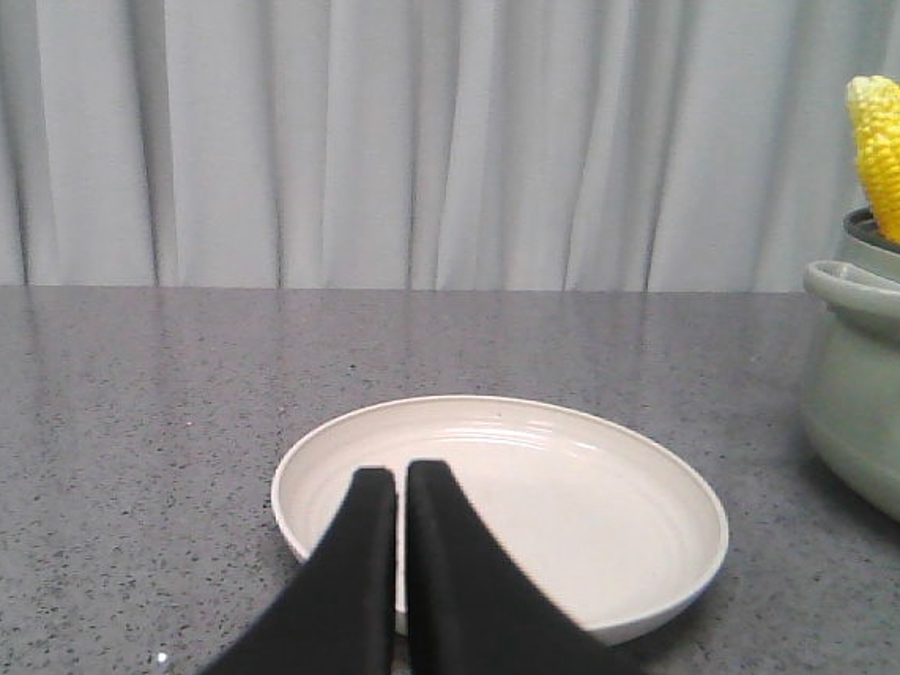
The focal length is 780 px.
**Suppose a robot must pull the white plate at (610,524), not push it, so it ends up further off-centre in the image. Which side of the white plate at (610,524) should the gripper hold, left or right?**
right

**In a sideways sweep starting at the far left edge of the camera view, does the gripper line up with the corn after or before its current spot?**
after

